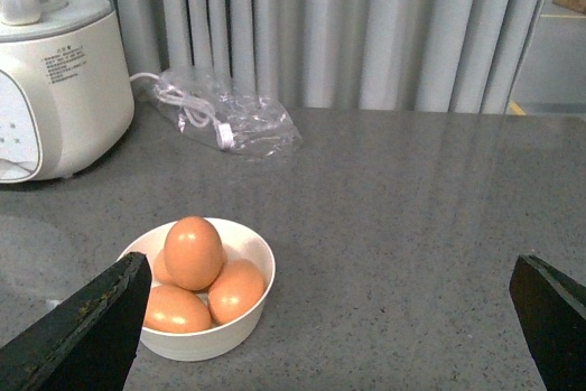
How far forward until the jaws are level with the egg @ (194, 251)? Around 6.3 in to go.
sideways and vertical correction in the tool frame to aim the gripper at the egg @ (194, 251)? Shift 2.8 in left and 5.3 in down.
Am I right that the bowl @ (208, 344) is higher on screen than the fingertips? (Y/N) N.
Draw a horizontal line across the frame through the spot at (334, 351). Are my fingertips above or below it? The fingertips appear above the spot at (334, 351) in the frame.
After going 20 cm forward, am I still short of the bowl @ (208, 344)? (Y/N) N
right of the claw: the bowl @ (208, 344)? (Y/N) N
